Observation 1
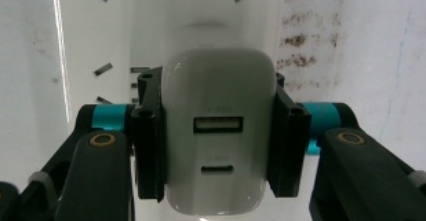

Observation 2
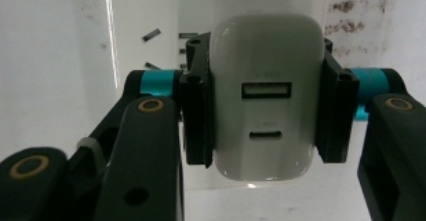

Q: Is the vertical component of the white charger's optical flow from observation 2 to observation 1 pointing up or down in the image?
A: down
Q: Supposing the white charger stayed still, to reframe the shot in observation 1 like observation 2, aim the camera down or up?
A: down
